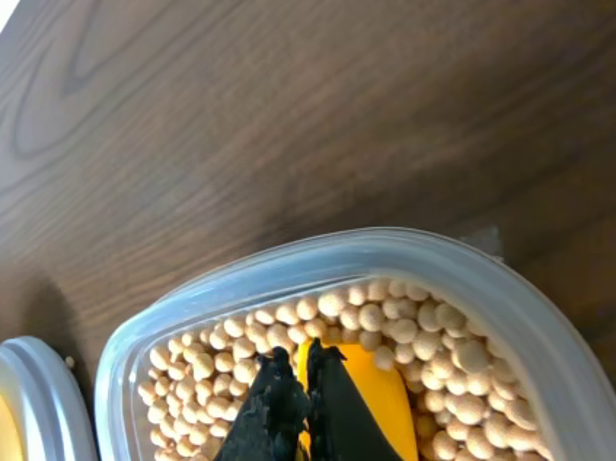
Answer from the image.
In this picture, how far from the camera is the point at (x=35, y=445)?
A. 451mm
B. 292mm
B
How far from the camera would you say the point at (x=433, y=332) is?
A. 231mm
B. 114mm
B
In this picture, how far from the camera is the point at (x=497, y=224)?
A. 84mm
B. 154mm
B
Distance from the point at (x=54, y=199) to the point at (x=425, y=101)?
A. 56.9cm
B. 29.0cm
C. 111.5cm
B
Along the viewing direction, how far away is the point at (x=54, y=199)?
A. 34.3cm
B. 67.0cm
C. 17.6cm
A
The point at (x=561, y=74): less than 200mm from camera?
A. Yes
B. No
A
